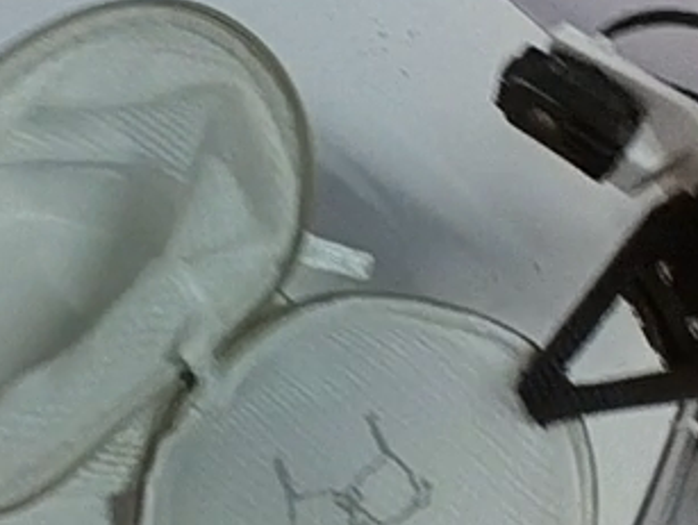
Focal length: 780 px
Input: Please report the distance between the lens and pixel (x=367, y=135).
Output: 44.1cm.
Input: From where the camera stands, is pixel (x=403, y=126) or pixel (x=660, y=517) closer?
Output: Pixel (x=660, y=517).
Input: Could you estimate how far pixel (x=255, y=246) is from the camera?
Output: 26.0cm.
Input: Relative to pixel (x=135, y=473), how far back does pixel (x=564, y=203) sit?
Output: 20.9cm.
